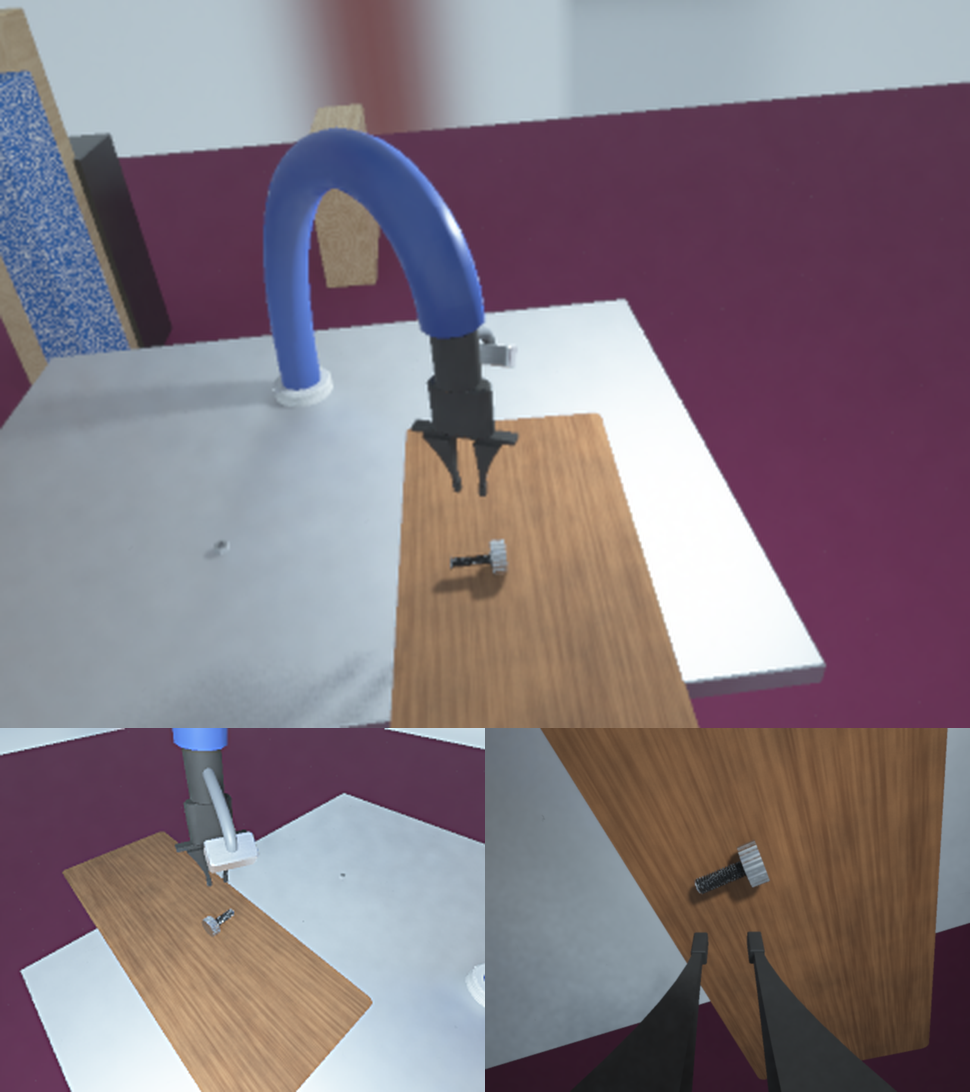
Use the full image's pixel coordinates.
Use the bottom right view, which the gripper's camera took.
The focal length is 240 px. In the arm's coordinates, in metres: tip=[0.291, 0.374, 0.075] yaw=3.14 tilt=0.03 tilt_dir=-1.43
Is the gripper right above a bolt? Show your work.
Bolt: at (736, 870)
Spot straight below the gripper: (726, 872)
Offset right in the picture ~ 0.008 m
Offset up in the picture ~ 0.002 m
Picture right, in the arm's axes = (cos(yaw), sin(yaw)) = (cos(3.14), sin(3.14)) = (-1.000, 0.002)
Picture up, in the arm's axes = (-sin(yaw), cos(yaw)) = (-0.002, -1.000)
Move = offset right * picture right + offset up * picture up = 0.008 * (-1.000, 0.002) + 0.002 * (-0.002, -1.000) = (-0.008, -0.002) m
Target = tip + move = (0.291, 0.374) + (-0.008, -0.002) = (0.283, 0.372) m
Distance to move = sqrt((-0.008)**2 + (-0.002)**2) = 0.008 m
Lined up (within 0.02 m)? 0.008 < 0.02, so yes
